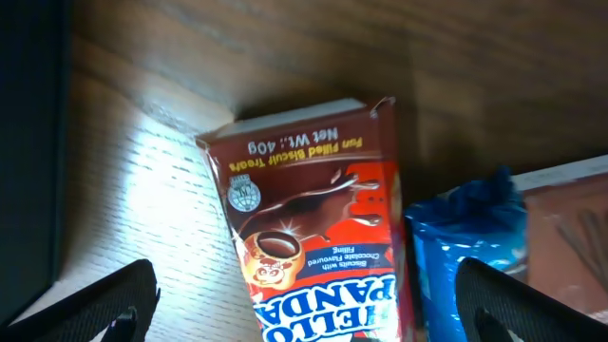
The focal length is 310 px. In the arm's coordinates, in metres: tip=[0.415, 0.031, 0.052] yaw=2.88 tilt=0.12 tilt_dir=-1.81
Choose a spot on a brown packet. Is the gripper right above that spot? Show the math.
Brown packet: pixel (570, 228)
Where the gripper would land: (301, 251)
Gap right in the image ~ 0.111 m
Gap up in the image ~ 0.002 m
Image right, in the arm's axes = (cos(yaw), sin(yaw)) = (cos(2.88), sin(2.88)) = (-0.966, 0.259)
Image up, in the arm's axes = (-sin(yaw), cos(yaw)) = (-0.259, -0.966)
Move = gap right * image right + gap up * image up = 0.111 * (-0.966, 0.259) + 0.002 * (-0.259, -0.966) = (-0.108, 0.027) m
Goal = tip + move = (0.415, 0.031) + (-0.108, 0.027) = (0.307, 0.058) m
Distance to move = sqrt((-0.108)**2 + 0.027**2) = 0.111 m
Lined up (within 0.02 m)? 0.111 >= 0.02, so no
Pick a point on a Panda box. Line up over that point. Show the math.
Panda box: pixel (313, 218)
Where the gripper would land: (301, 251)
Gap right in the image ~ 0.005 m
Gap up in the image ~ 0.013 m
Image right, in the arm's axes = (cos(yaw), sin(yaw)) = (cos(2.88), sin(2.88)) = (-0.966, 0.259)
Image up, in the arm's axes = (-sin(yaw), cos(yaw)) = (-0.259, -0.966)
Move = gap right * image right + gap up * image up = 0.005 * (-0.966, 0.259) + 0.013 * (-0.259, -0.966) = (-0.008, -0.011) m
Goal = tip + move = (0.415, 0.031) + (-0.008, -0.011) = (0.407, 0.020) m
Distance to move = sqrt((-0.008)**2 + (-0.011)**2) = 0.014 m
Lined up to begin with (within 0.02 m)? 0.014 < 0.02, so yes
